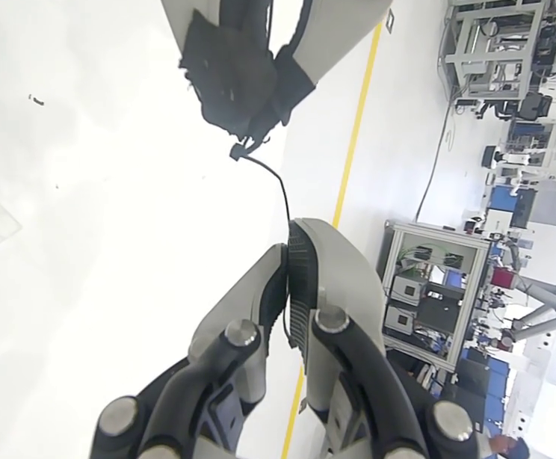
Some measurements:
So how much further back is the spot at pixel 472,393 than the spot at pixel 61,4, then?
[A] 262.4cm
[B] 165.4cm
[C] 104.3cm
A
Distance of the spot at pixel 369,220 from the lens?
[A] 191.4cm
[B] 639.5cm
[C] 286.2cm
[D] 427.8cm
C
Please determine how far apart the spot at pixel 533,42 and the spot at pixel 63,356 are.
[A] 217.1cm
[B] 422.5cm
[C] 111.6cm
B
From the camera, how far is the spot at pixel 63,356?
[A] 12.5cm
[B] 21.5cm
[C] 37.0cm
C
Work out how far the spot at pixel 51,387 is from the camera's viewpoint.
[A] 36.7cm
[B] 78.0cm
A
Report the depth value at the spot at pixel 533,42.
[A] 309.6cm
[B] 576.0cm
A
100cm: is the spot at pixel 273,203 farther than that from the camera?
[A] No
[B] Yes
A
